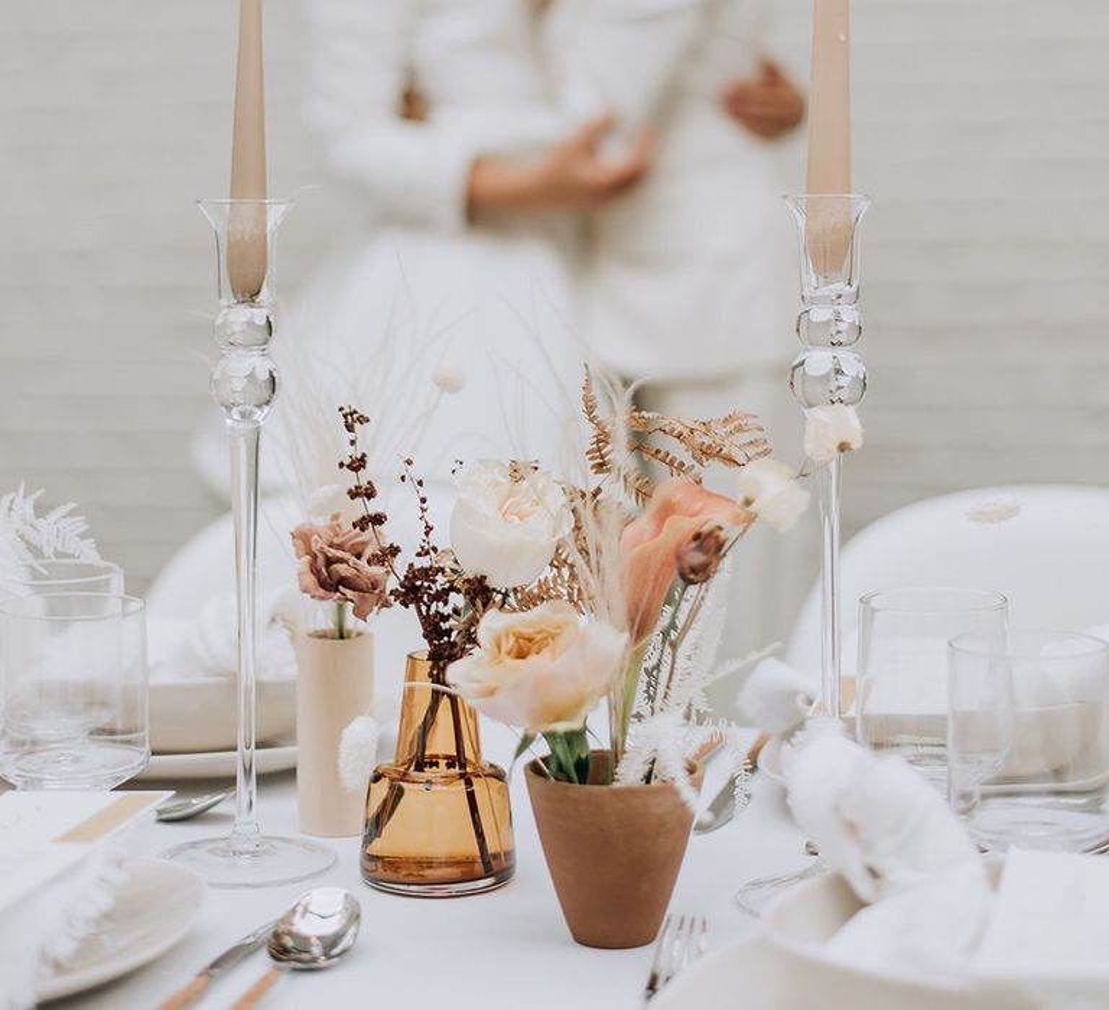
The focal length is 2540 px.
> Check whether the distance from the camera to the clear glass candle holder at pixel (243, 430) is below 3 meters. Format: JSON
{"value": true}
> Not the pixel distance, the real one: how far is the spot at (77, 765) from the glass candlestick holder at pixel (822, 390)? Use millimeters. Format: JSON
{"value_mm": 442}
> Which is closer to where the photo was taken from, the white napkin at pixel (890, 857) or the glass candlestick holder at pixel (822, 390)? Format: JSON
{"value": "white napkin"}
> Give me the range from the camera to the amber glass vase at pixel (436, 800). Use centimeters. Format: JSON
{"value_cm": 132.6}
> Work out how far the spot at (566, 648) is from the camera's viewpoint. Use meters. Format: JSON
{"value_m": 1.193}
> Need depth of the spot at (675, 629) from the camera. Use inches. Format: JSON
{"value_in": 49.6}
